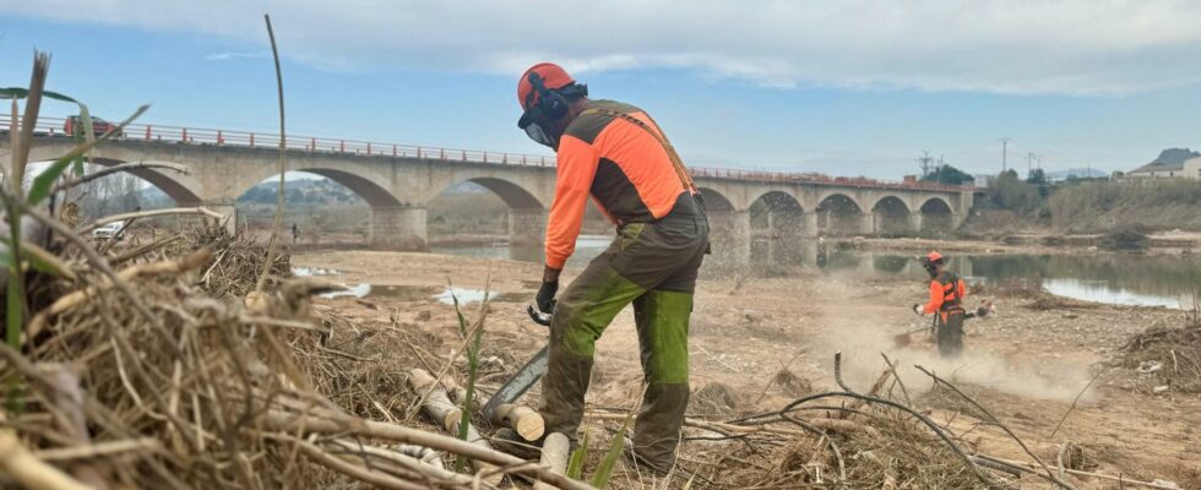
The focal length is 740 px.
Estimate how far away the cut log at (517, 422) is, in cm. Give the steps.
Edge pixels: (498, 406), (543, 435)
Actual span ≈ 22.4 cm
Span in the image = sqrt((543 - 498)^2 + (435 - 406)^2) = 54 px
Depth = focal length * actual span / span in the image = 740 * 22.4 / 54 = 307.0 cm
